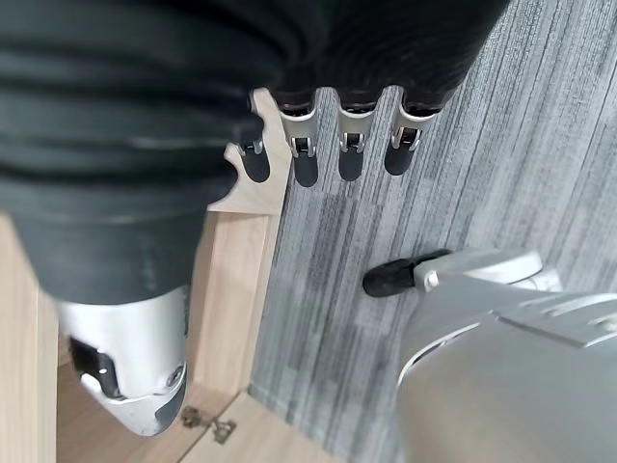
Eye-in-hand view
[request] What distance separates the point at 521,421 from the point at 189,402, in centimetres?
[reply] My estimate is 56.3 centimetres.
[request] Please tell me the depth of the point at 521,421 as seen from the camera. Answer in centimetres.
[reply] It's about 11.9 centimetres away.
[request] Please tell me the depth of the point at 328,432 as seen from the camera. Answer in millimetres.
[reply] The depth is 661 millimetres.
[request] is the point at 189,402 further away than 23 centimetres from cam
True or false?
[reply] True
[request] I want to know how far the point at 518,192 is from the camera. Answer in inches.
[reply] Looks like 19.8 inches.
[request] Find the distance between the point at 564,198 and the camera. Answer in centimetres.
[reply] Maybe 48.7 centimetres.
